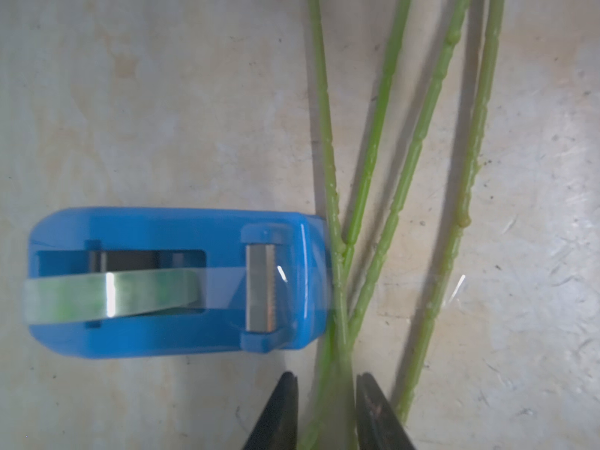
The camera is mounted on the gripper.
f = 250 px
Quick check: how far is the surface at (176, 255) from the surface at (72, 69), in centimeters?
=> 15.0 cm.
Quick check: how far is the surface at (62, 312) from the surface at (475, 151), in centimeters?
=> 14.4 cm.
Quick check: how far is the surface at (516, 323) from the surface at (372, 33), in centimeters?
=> 11.7 cm.
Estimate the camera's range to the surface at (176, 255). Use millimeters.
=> 95 mm.
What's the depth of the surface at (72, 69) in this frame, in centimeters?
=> 16.3 cm.
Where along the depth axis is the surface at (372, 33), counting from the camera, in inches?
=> 4.1 in.
